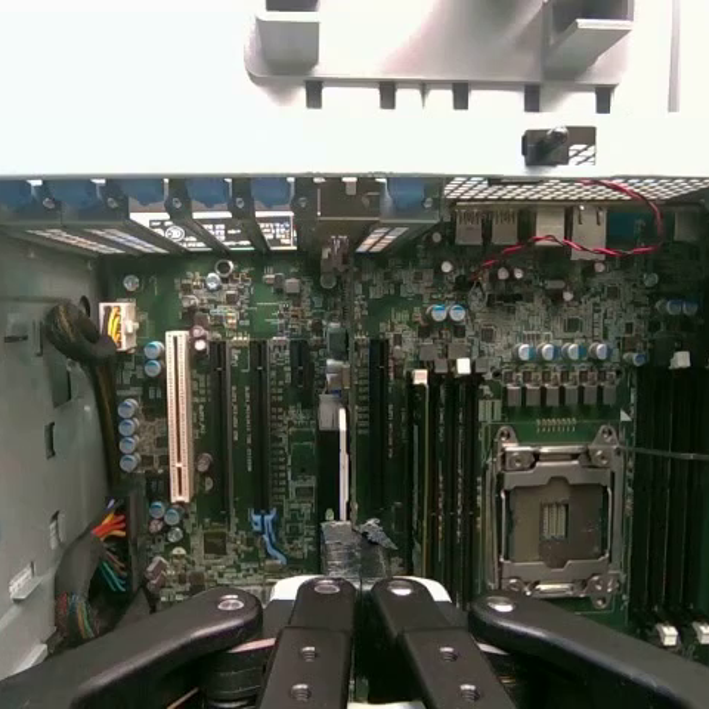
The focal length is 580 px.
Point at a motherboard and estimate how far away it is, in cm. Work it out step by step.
Pixel: (433, 395)
Opposite edges: (118, 394), (638, 421)
Size in the image = sqrt((638 - 118)**2 + (421 - 394)**2) = 521 px
True size ~ 27.6 cm
Depth = focal length * true size / size in the image = 580 * 27.6 / 521 = 30.7 cm
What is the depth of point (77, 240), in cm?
22.7
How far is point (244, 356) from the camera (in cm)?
30.0
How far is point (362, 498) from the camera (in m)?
0.305
